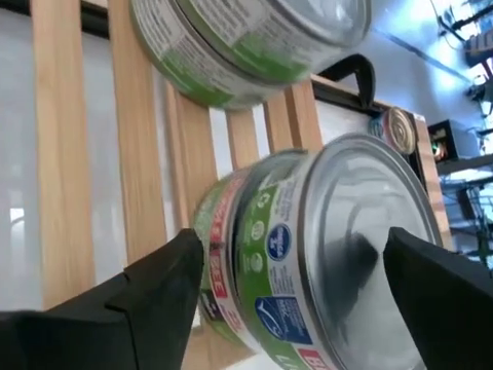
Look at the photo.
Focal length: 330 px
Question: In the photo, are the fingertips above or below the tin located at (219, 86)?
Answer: Below.

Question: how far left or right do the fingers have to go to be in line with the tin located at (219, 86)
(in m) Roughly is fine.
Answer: Left 0.03 m.

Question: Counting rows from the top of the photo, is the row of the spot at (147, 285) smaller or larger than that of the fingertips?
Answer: Larger.

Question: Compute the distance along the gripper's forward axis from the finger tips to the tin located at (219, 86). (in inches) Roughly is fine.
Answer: Approx. 2 in.

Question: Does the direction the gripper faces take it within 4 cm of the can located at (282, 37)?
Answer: Nope.

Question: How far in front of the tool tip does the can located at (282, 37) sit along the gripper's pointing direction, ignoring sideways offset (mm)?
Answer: Approx. 25 mm.

